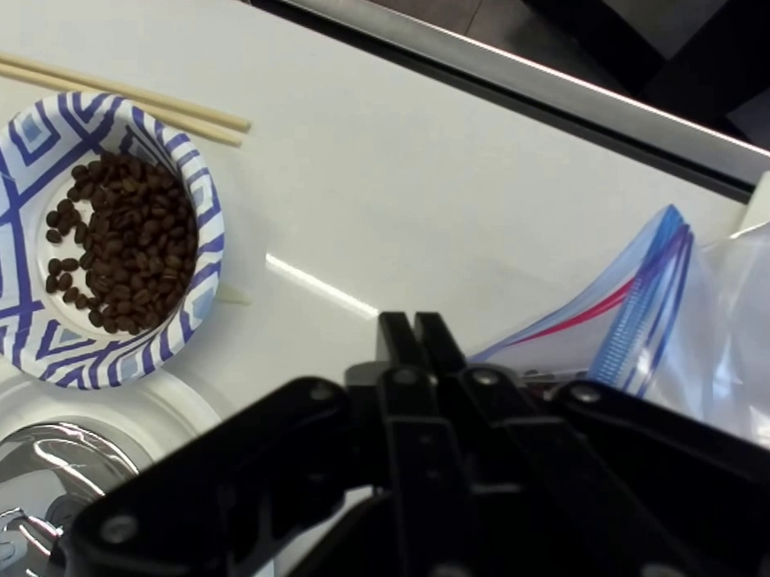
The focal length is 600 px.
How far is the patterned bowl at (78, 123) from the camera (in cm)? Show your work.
Real span ≈ 14.7 cm
Opposite edges: (14, 365), (159, 123)
Apparent span = √((159 - 14)² + (365 - 123)²) = 282 px
Distance from the camera = focal length × real span / apparent span = 600 × 14.7 / 282 = 31.3 cm
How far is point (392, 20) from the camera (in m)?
0.324
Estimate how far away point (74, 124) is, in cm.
31.6
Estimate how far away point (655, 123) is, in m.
0.305
